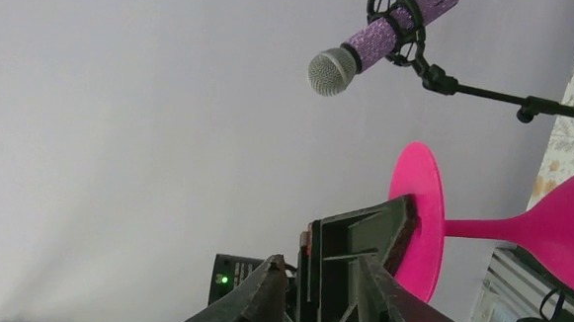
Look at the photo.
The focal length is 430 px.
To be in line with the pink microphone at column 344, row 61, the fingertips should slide 24 millimetres to the right.
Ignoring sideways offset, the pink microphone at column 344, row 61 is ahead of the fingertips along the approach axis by 347 millimetres.
